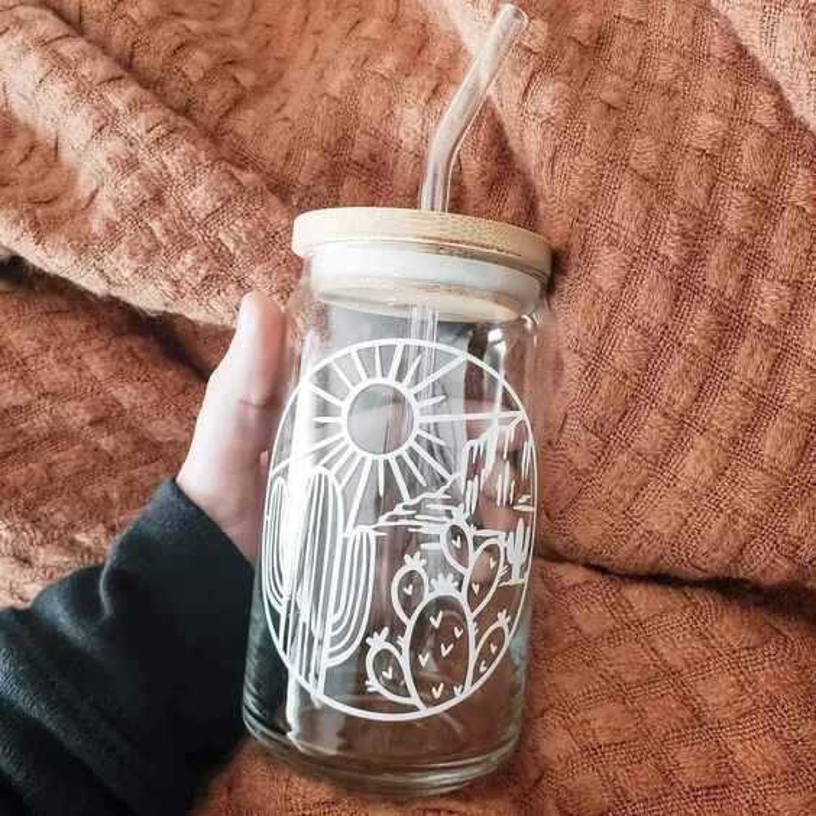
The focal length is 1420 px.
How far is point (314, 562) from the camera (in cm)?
39.1
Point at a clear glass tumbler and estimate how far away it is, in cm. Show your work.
Pixel: (400, 504)
Endpoints: (378, 790), (426, 213)
Size in pixels = √((426 − 378)² + (790 − 213)²) = 579 px
Physical size ≈ 15.9 cm
Distance = focal length × physical size ÷ size in pixels = 1420 × 15.9 ÷ 579 = 39.0 cm
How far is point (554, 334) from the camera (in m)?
0.435
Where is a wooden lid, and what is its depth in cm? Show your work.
Pixel: (423, 233)
Endpoints: (295, 222), (550, 251)
Size in pixels = √((550 − 295)² + (251 − 222)²) = 257 px
Physical size ≈ 6.7 cm
Distance = focal length × physical size ÷ size in pixels = 1420 × 6.7 ÷ 257 = 37.0 cm
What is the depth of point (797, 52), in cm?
40.9
